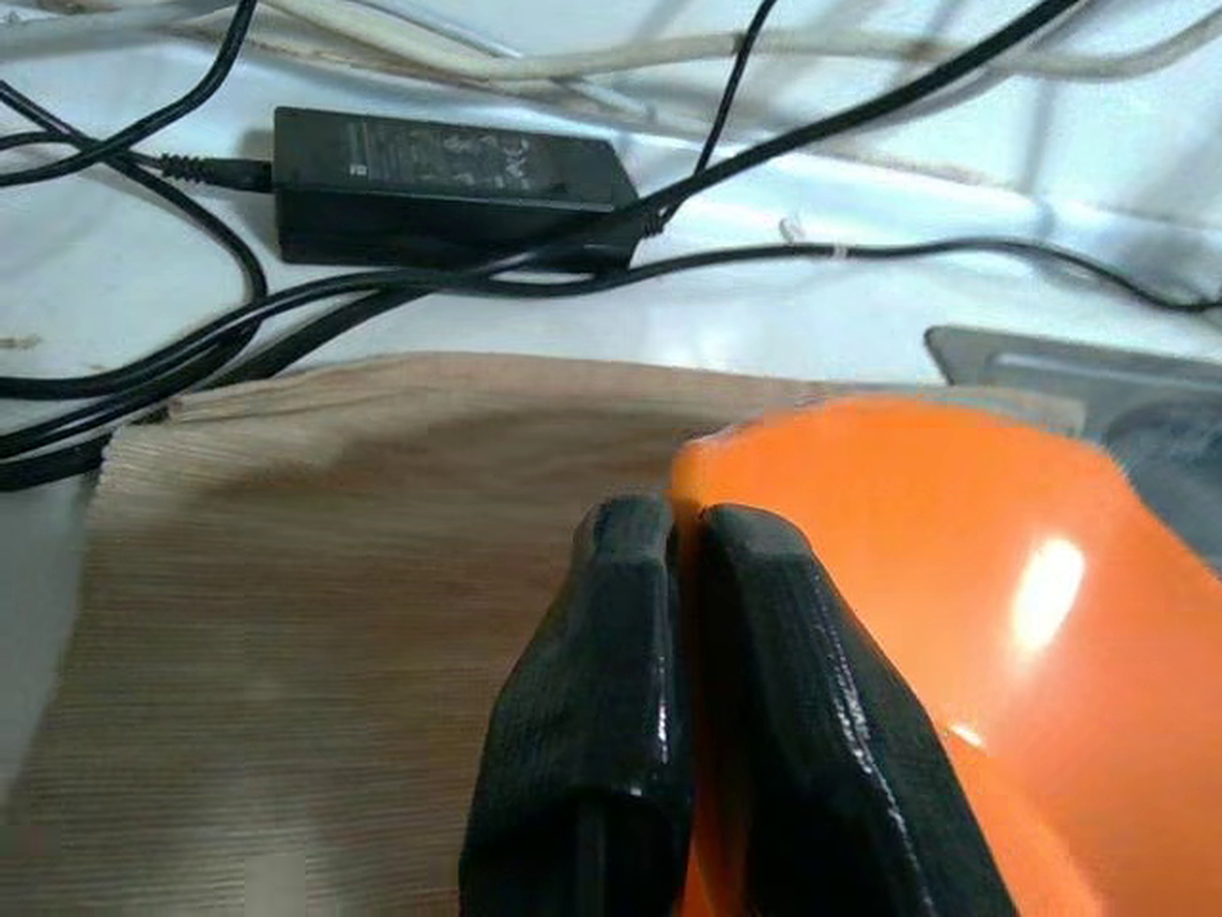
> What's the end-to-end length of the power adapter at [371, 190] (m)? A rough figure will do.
0.12 metres.
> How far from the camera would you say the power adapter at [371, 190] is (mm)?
259 millimetres.
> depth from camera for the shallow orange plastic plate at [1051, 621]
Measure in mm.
190 millimetres.
